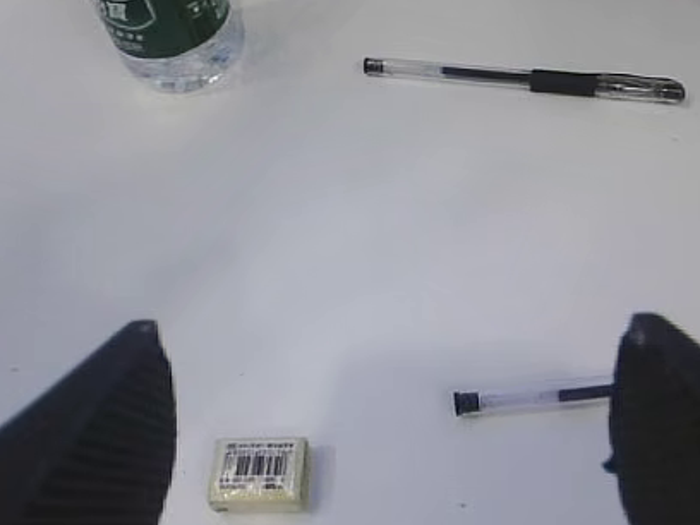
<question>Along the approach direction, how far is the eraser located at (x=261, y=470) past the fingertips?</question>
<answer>About 4.7 in along the axis.</answer>
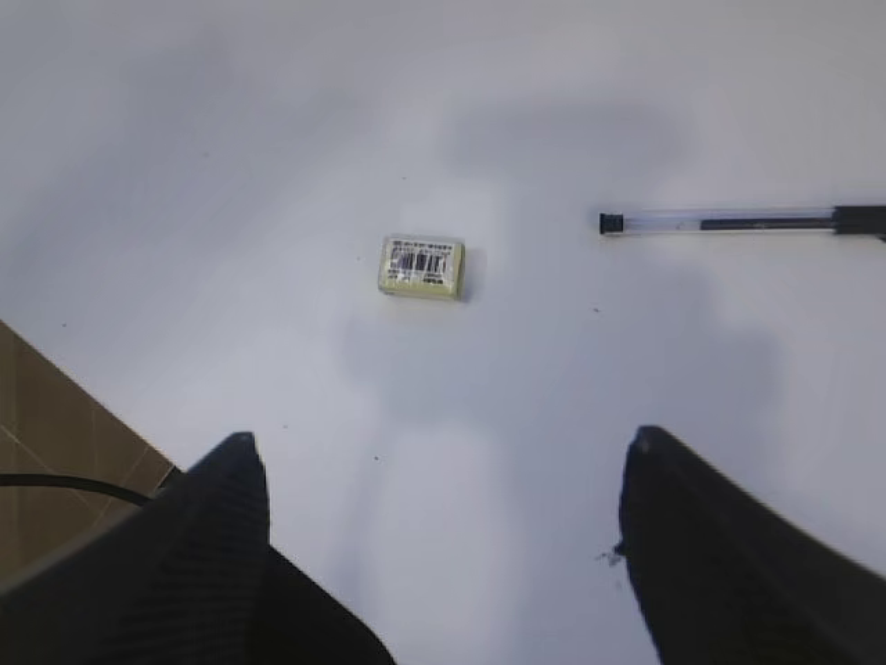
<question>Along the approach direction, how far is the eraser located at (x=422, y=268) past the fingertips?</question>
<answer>About 5.8 in along the axis.</answer>
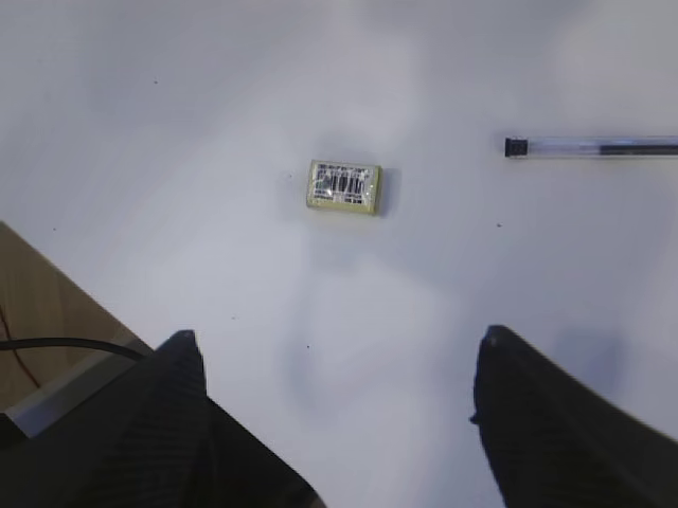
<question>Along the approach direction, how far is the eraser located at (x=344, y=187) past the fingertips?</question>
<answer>About 4.6 in along the axis.</answer>
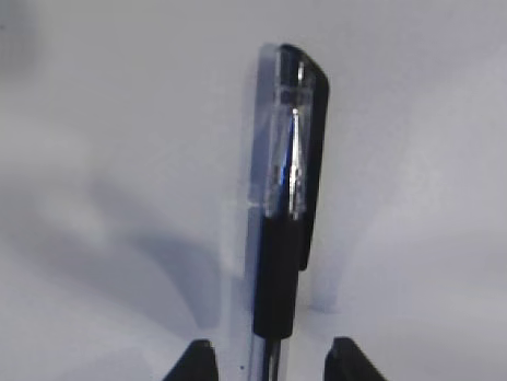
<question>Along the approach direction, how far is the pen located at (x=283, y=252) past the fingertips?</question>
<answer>About 0.6 in along the axis.</answer>
